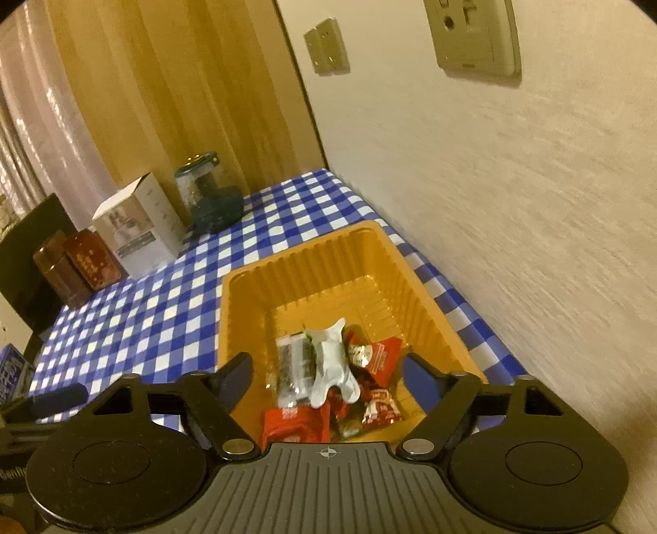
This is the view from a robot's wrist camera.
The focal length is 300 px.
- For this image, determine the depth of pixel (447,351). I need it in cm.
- 23.0 cm
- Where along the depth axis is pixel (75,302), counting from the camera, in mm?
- 601 mm
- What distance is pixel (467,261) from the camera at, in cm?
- 30.1 cm
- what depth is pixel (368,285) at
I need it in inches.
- 15.6 in
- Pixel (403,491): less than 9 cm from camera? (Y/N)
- Y
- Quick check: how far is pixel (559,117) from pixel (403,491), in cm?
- 19.4 cm
